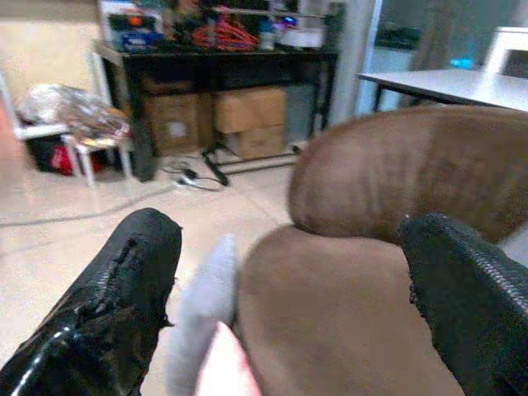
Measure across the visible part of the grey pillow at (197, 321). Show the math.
Actual size ~ 31.9 cm
Opposite edges: (168, 377), (235, 253)
Apparent size = sqrt((235 - 168)**2 + (377 - 253)**2) = 141 px
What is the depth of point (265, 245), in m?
0.87
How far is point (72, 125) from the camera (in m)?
1.69
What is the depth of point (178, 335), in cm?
72.0
